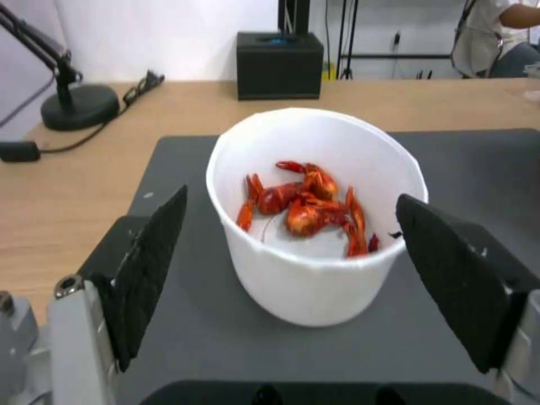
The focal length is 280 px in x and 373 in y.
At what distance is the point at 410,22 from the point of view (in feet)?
9.113

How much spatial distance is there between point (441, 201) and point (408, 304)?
0.184 m

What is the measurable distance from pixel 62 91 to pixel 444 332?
718 millimetres

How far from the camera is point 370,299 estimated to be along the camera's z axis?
0.938 ft

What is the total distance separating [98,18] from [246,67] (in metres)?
0.380

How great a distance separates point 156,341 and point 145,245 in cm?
21.4

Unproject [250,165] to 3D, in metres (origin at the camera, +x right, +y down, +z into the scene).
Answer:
(-0.025, -0.040, 0.377)

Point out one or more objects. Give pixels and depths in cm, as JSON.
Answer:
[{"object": "bowl", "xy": [315, 225], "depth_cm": 34.6}]

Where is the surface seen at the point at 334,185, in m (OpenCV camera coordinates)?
(0.091, -0.020, 0.382)

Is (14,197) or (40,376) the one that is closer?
(40,376)

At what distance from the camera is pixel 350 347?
0.273 metres

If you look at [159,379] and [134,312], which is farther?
[159,379]

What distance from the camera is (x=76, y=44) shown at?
680 millimetres

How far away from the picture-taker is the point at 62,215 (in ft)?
1.272

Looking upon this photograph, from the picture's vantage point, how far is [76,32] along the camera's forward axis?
2.195 feet

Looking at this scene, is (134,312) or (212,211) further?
(212,211)

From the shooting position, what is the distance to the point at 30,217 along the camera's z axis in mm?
383

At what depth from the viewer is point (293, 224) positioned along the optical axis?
0.340 metres
